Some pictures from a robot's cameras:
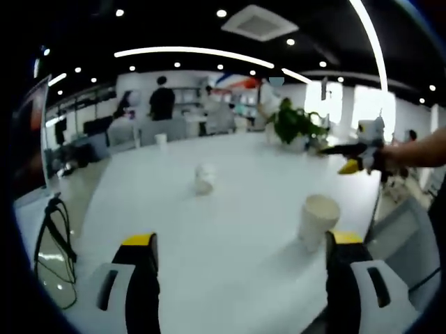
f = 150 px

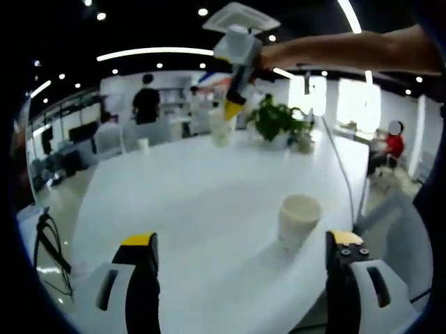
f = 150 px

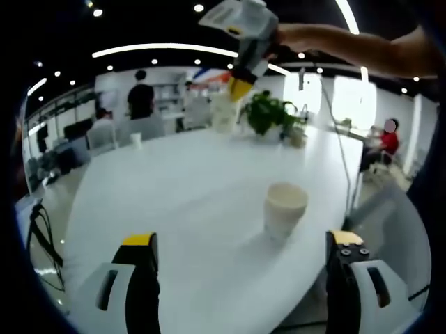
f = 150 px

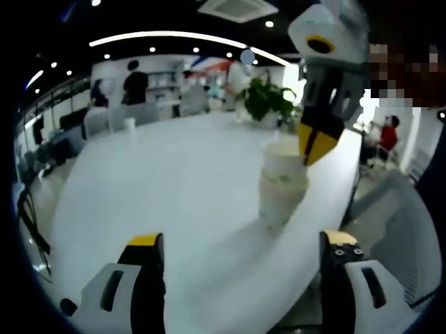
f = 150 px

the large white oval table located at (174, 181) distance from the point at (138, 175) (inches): 4.9
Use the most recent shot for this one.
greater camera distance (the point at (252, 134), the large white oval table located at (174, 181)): point at (252, 134)
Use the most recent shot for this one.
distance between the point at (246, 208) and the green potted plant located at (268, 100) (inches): 25.3
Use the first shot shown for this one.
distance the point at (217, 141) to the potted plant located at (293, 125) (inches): 22.2
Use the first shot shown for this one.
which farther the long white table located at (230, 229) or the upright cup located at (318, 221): long white table
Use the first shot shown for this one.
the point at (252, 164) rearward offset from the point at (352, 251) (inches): 23.6
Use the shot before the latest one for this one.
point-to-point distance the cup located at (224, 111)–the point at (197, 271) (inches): 11.6
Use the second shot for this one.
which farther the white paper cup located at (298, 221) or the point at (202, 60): point at (202, 60)
